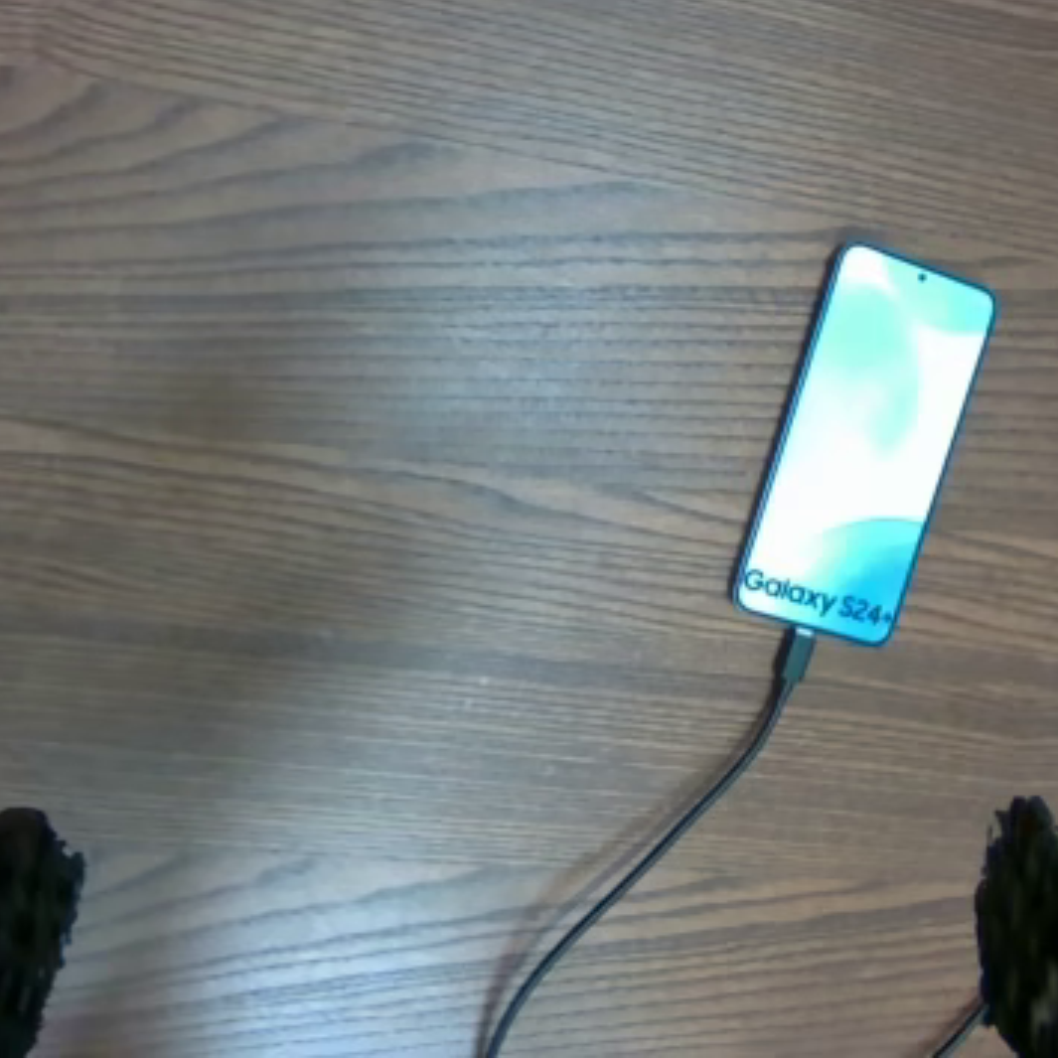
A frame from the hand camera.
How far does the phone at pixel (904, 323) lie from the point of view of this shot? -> roughly 39.9cm
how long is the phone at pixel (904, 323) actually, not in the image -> roughly 15.6cm
